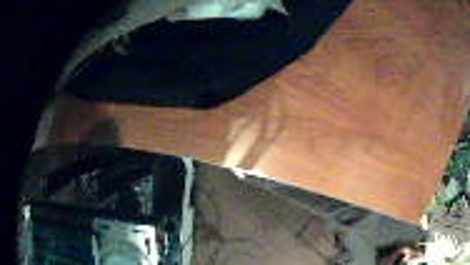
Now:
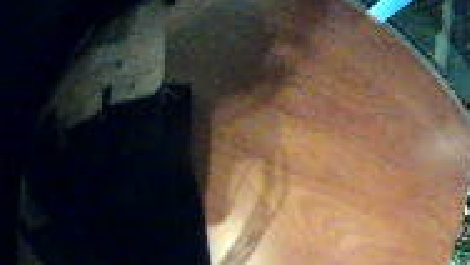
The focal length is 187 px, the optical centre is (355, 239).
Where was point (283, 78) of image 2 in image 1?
out of view
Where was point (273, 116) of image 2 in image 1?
out of view
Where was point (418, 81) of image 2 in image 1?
out of view
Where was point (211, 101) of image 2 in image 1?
out of view
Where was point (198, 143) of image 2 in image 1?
out of view
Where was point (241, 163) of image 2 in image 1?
out of view
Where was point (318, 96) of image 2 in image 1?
out of view
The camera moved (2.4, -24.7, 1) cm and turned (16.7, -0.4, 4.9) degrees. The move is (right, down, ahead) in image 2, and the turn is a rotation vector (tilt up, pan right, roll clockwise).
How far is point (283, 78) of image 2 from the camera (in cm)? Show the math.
Same point in image 1: out of view, so can't triangulate
Estimated depth ≈ 15.5 cm
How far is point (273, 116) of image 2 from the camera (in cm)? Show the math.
Same point in image 1: out of view, so can't triangulate
Estimated depth ≈ 16.2 cm
